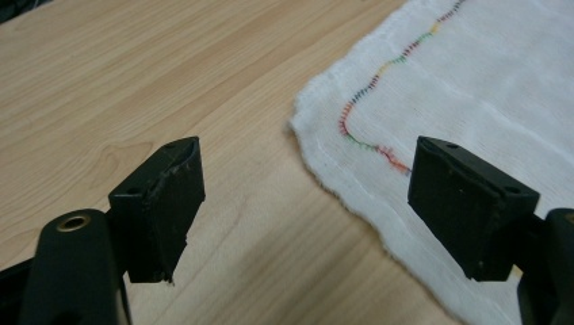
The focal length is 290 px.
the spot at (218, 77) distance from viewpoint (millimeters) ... 182
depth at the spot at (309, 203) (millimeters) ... 138
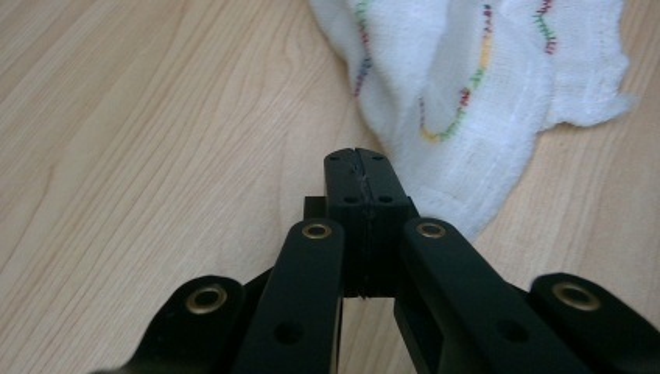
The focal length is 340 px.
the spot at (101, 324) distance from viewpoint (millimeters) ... 130
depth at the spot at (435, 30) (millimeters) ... 131
